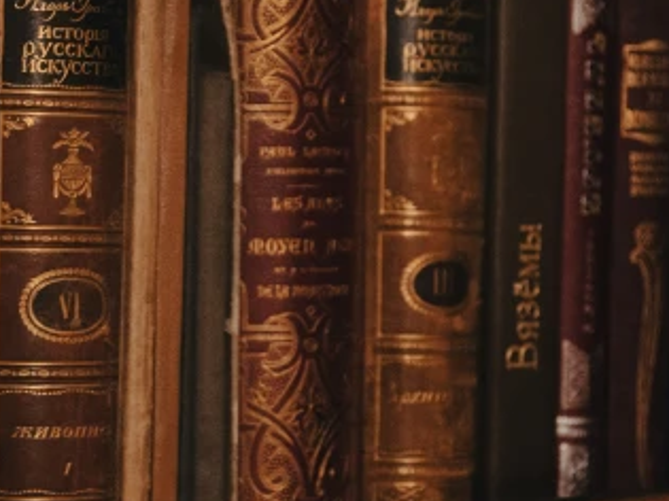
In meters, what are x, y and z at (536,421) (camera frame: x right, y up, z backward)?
(0.10, -0.09, -0.91)

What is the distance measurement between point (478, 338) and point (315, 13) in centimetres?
18

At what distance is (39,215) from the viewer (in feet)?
2.49

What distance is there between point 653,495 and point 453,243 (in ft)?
0.54

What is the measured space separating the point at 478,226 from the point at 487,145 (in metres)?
0.04

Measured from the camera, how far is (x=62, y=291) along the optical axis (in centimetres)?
77

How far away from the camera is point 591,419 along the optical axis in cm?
93

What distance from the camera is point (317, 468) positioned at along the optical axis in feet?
2.79

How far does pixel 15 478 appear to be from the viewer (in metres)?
0.77

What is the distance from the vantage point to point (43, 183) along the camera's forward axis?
2.49 ft

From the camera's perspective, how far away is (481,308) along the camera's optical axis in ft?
2.94

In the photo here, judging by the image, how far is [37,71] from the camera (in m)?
0.75

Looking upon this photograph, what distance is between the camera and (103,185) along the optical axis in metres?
0.77

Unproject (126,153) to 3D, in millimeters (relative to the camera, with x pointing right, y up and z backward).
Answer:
(-91, 42, -781)

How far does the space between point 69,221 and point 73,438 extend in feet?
0.31

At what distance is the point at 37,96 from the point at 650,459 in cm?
39

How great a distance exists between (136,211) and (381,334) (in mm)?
149

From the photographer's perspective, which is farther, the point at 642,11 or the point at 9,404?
the point at 642,11

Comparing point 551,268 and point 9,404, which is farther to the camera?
point 551,268

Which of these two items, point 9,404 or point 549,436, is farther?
point 549,436

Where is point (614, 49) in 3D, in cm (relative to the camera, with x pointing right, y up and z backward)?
(14, 10, -94)
